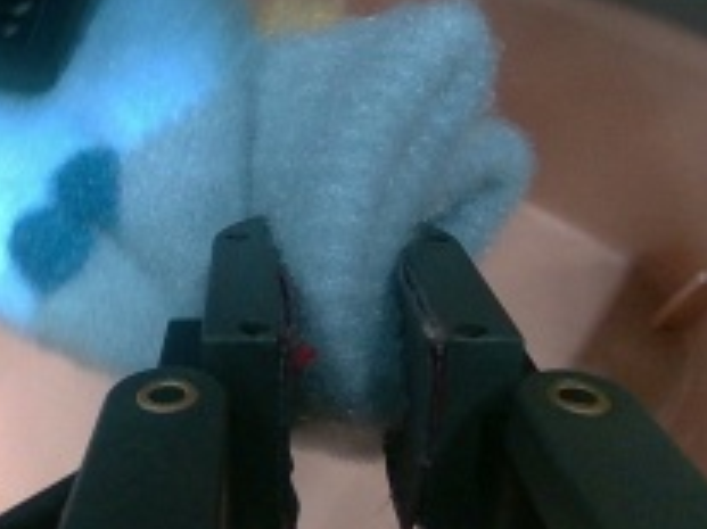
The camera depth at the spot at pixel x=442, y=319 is 3.1 inches.
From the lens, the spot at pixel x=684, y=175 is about 5.5 inches away.
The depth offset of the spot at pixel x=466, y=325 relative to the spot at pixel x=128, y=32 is -1.2 inches.
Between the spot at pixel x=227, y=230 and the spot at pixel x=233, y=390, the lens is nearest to the spot at pixel x=233, y=390.
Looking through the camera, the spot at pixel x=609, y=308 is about 7.0 inches away.
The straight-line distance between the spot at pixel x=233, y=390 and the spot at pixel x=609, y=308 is 4.9 inches.
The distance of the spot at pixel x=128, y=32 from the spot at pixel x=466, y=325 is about 2.7 inches.
